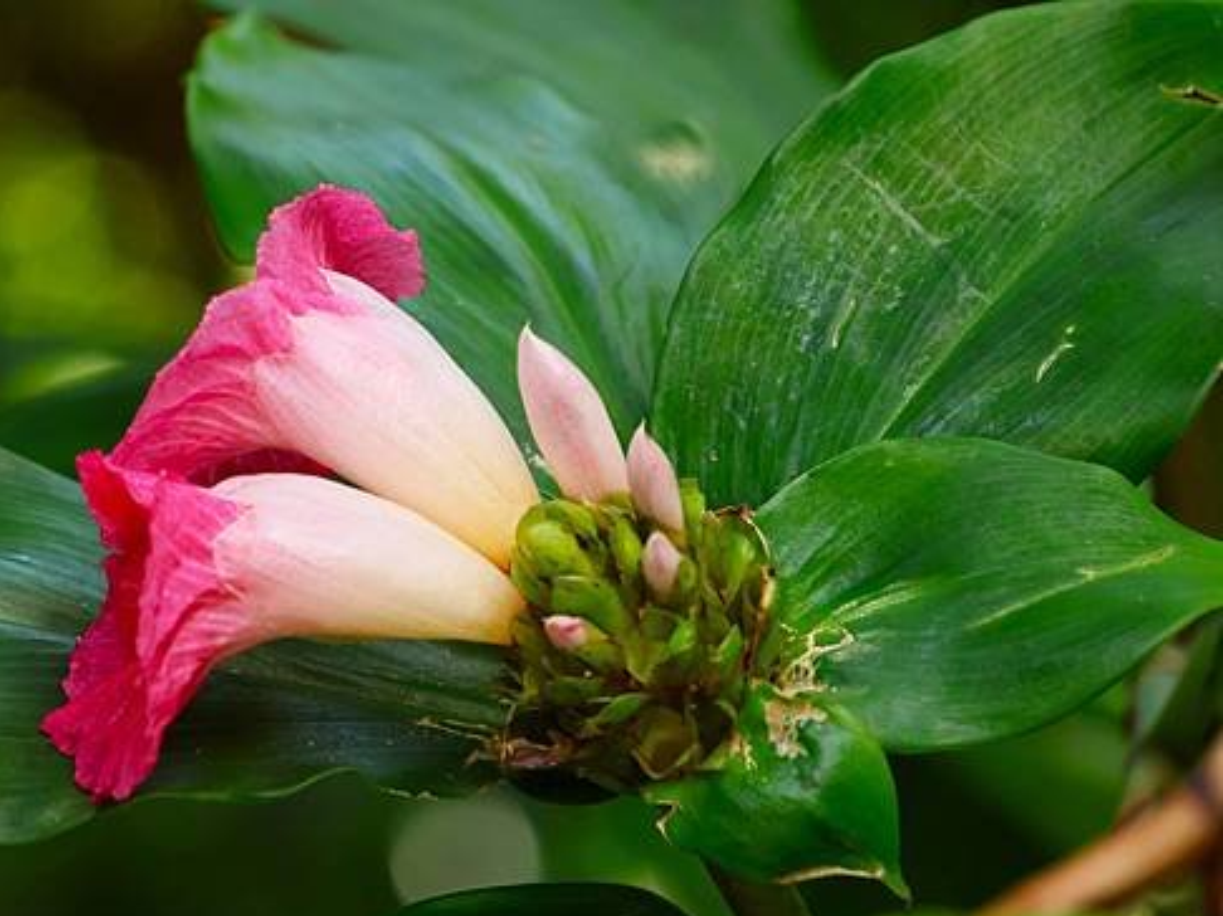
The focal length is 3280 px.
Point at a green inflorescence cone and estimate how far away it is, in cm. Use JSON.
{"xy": [640, 642], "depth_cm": 49.1}
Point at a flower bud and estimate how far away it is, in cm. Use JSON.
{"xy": [569, 424], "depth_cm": 49.6}
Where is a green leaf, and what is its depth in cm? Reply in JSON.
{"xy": [791, 798], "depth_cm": 47.1}
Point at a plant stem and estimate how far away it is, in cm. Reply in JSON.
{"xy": [768, 914], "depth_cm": 52.5}
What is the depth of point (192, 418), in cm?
49.6
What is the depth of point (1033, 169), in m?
0.561
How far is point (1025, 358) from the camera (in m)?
0.547
